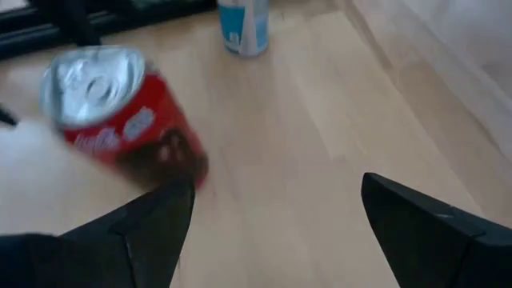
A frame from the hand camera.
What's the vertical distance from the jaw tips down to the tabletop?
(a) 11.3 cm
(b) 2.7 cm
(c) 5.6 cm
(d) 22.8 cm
(a) 11.3 cm
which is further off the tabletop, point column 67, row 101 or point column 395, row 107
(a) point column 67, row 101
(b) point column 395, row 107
(a) point column 67, row 101
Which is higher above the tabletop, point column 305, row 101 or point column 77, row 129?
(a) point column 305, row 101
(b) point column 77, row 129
(b) point column 77, row 129
